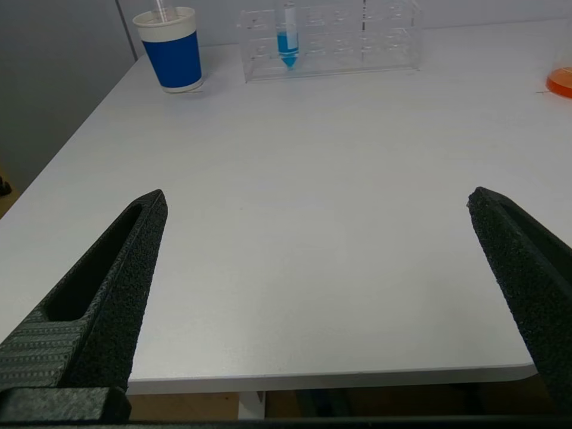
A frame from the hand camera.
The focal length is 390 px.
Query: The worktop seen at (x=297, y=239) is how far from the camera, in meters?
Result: 0.295 m
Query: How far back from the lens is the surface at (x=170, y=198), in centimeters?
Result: 34.8 cm
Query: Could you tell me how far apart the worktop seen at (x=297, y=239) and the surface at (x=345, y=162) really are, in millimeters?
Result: 108 mm
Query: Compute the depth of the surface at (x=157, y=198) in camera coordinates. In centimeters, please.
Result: 11.6 cm
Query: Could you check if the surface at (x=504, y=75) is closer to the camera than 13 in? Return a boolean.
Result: false
